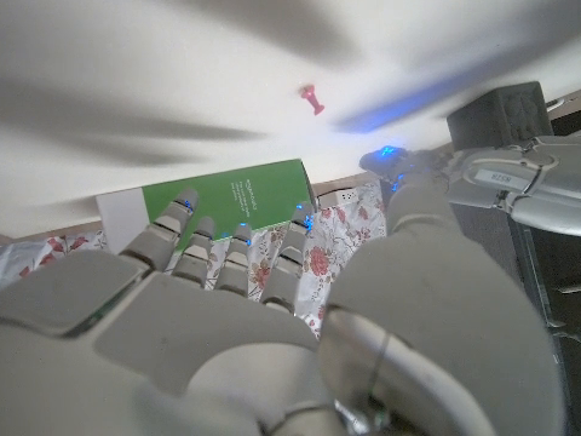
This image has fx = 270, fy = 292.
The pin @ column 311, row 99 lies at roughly 15 centimeters from the camera.
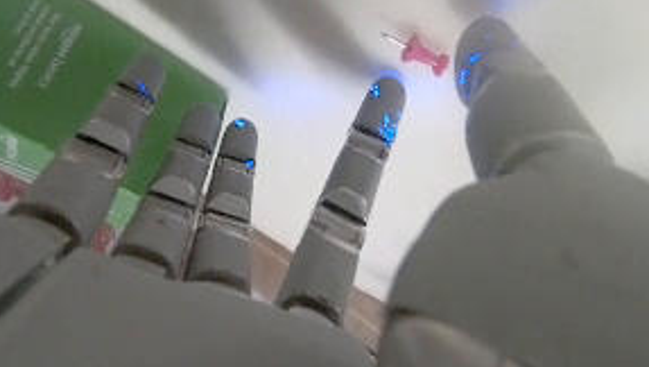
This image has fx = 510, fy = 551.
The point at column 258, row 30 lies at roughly 18 centimeters from the camera.
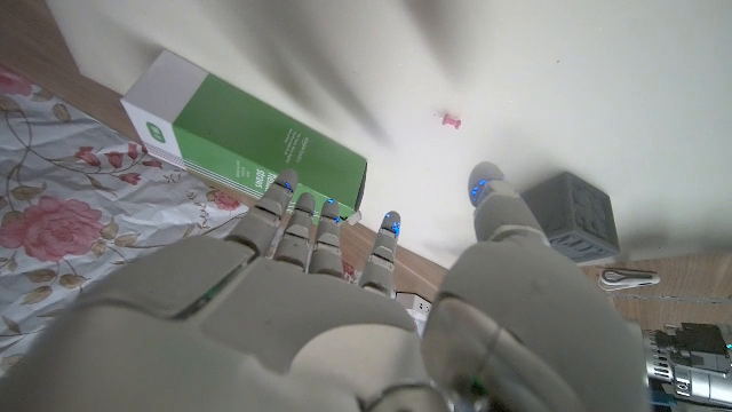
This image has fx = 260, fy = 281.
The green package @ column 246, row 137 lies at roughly 23 centimeters from the camera.
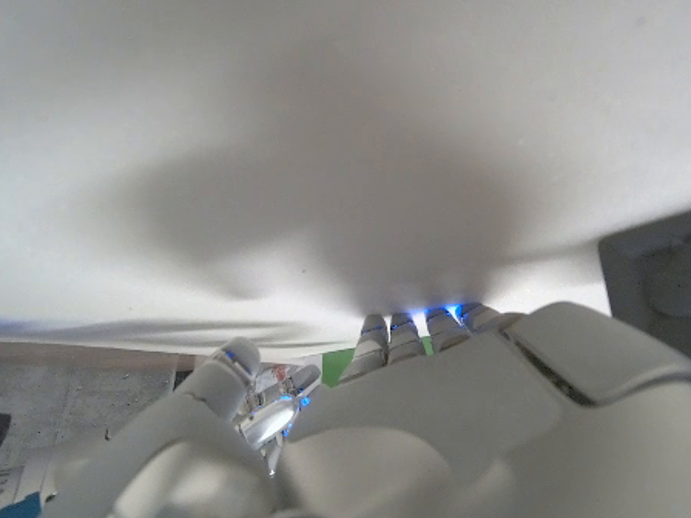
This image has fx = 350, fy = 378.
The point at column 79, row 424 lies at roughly 100 centimeters from the camera.
